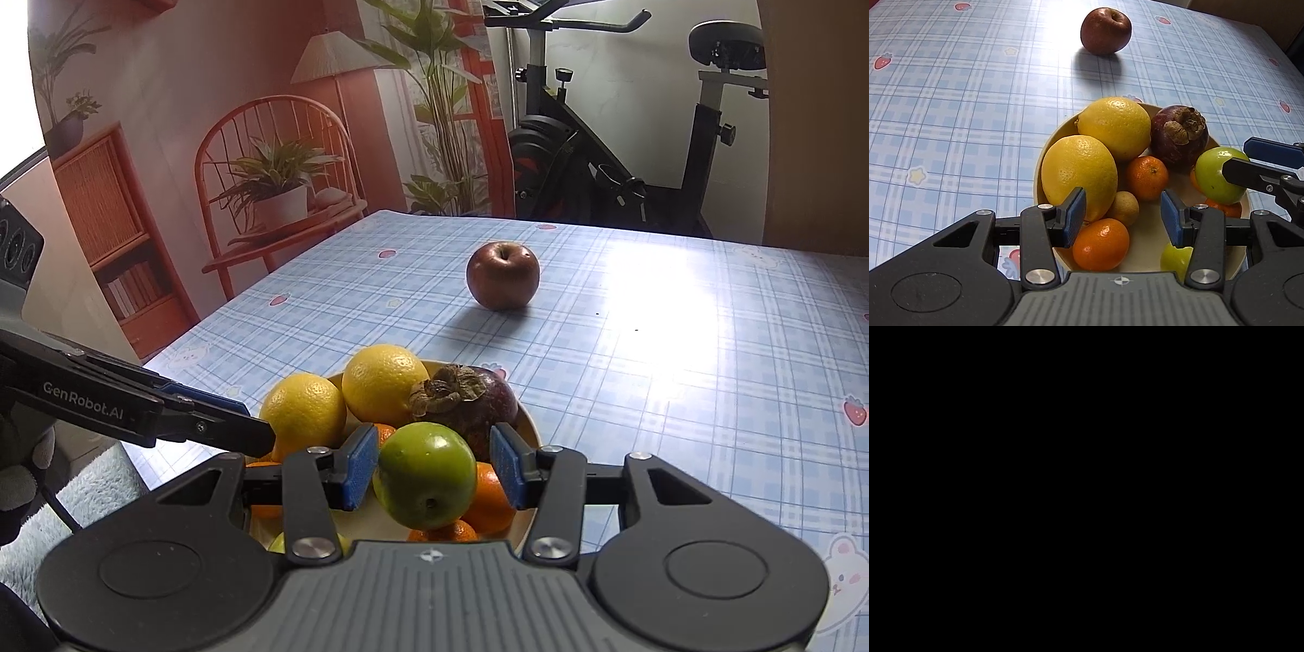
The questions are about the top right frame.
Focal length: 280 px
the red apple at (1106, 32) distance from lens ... 323mm
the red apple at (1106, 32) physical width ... 64mm
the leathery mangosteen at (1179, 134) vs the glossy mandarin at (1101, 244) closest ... the glossy mandarin
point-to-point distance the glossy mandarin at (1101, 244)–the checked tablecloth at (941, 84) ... 236mm
